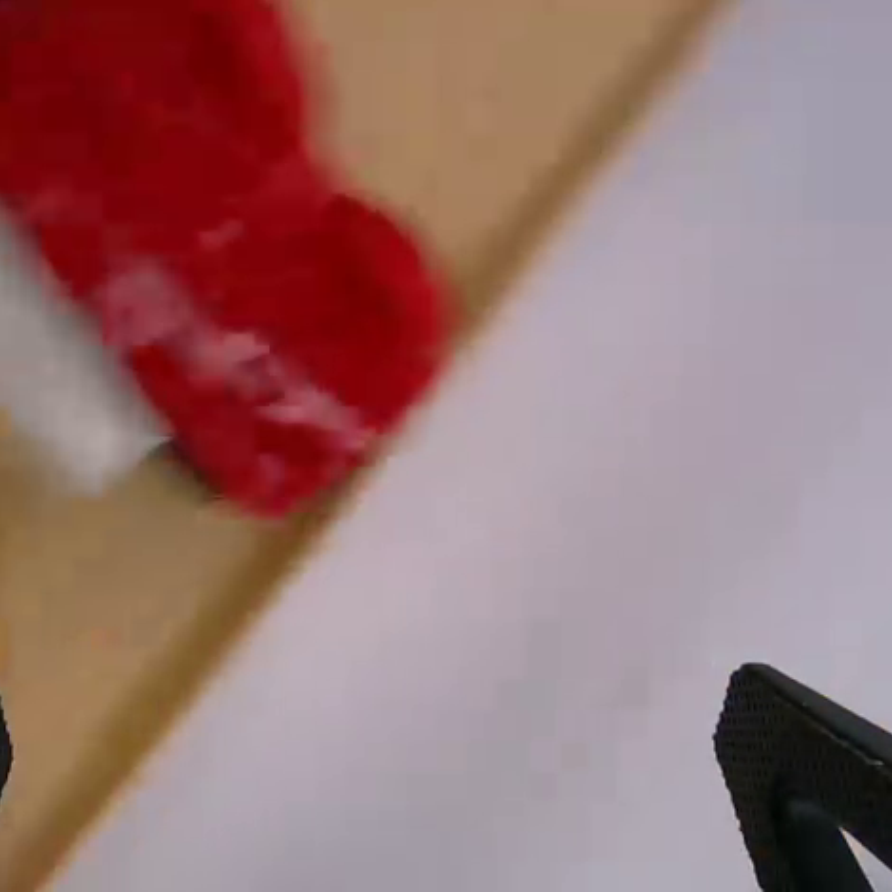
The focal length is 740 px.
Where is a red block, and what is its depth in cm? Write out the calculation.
Pixel: (253, 304)
Edges: (74, 295), (307, 125)
Size in the image = √((307 − 74)² + (295 − 125)²) = 288 px
Real size ≈ 5.0 cm
Distance = focal length × real size / size in the image = 740 × 5.0 / 288 = 12.8 cm
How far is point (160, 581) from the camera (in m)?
0.16
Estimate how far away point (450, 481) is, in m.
0.19
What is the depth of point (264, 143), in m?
0.13
